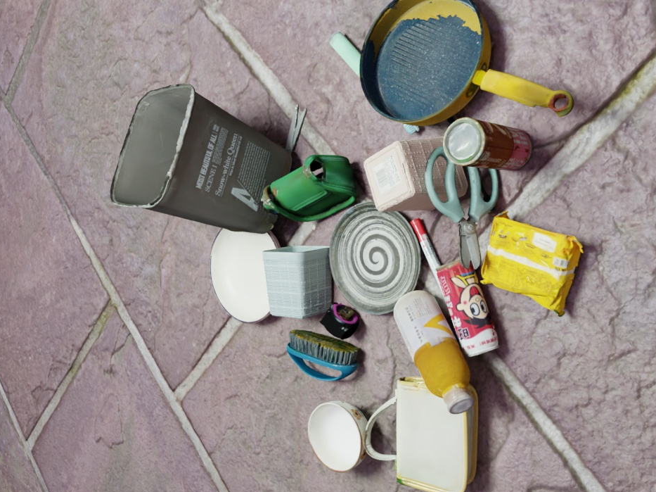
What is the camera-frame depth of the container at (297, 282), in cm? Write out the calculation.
Edge pixels: (297, 246), (297, 318)
Physical size across the line of sight: about 12.1 cm
Size in the image = 318 - 246 = 72 px
Focal length: about 650 px
Distance from the camera = focal length * physical size / size in the image = 650 * 12.1 / 72 = 109.2 cm
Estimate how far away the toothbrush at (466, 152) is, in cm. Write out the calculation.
Edge pixels: (456, 120), (491, 210)
Physical size across the line of sight: about 13.7 cm
Size in the image = sqrt((491 - 456)^2 + (210 - 120)^2) = 97 px
Distance from the camera = focal length * physical size / size in the image = 650 * 13.7 / 97 = 91.8 cm
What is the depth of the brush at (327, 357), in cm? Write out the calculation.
Edge pixels: (287, 347), (357, 367)
Physical size across the line of sight: about 12.3 cm
Size in the image = sqrt((357 - 287)^2 + (367 - 347)^2) = 73 px
Distance from the camera = focal length * physical size / size in the image = 650 * 12.3 / 73 = 109.5 cm
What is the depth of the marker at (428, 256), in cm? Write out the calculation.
Edge pixels: (415, 218), (442, 298)
Physical size across the line of sight: about 12.6 cm
Size in the image = sqrt((442 - 415)^2 + (298 - 218)^2) = 84 px
Distance from the camera = focal length * physical size / size in the image = 650 * 12.6 / 84 = 97.5 cm
